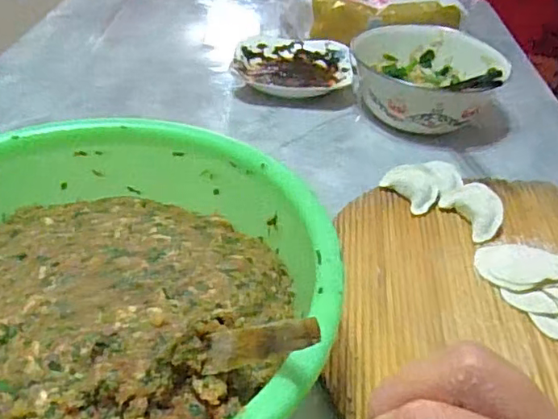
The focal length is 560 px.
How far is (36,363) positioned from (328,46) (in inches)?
27.31

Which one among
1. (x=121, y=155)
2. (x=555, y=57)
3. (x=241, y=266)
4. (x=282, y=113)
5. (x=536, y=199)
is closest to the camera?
(x=241, y=266)

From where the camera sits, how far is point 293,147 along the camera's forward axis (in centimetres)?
68.8

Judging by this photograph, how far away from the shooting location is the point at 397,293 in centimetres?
49.2

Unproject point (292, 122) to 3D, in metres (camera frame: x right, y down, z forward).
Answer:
(0.018, -0.117, 0.746)

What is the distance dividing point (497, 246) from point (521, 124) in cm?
31.4

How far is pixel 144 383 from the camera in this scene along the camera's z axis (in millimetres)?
321

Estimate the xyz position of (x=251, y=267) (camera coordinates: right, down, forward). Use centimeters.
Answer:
(-2.0, 4.1, 40.3)

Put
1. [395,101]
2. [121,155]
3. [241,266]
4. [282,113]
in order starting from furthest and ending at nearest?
[282,113] > [395,101] > [121,155] > [241,266]

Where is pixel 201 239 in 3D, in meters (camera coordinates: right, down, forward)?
(-0.058, 0.023, 0.420)

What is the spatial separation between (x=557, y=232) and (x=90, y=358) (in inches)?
18.39

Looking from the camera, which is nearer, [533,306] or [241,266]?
[241,266]

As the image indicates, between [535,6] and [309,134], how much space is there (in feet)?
4.984

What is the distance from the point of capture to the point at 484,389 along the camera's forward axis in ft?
0.463

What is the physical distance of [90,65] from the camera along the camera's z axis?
0.864 metres

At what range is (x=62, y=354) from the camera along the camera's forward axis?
327 mm

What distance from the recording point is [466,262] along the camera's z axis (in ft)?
1.714

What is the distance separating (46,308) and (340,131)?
0.467 meters

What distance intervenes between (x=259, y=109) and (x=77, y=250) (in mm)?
425

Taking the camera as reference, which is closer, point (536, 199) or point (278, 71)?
point (536, 199)

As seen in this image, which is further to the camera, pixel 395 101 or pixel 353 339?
pixel 395 101

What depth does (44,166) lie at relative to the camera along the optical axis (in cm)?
48.1

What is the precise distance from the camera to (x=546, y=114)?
0.815m
